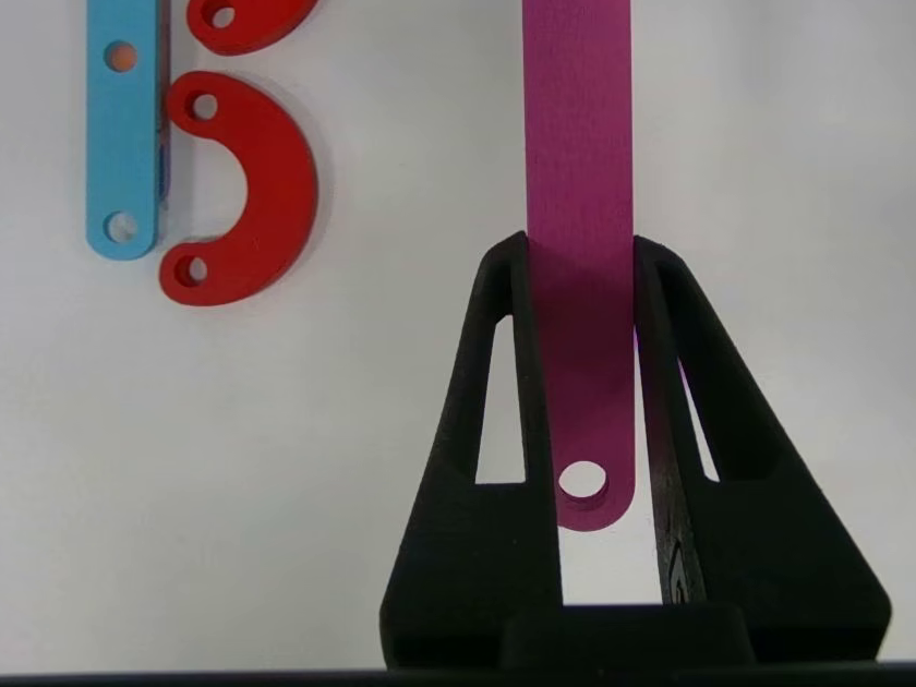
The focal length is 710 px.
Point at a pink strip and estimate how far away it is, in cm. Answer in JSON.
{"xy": [561, 52], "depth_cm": 11.3}
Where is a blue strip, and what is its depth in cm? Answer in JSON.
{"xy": [119, 25], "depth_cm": 20.6}
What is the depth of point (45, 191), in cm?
21.8
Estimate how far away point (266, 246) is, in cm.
21.5
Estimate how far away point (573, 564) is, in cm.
22.8
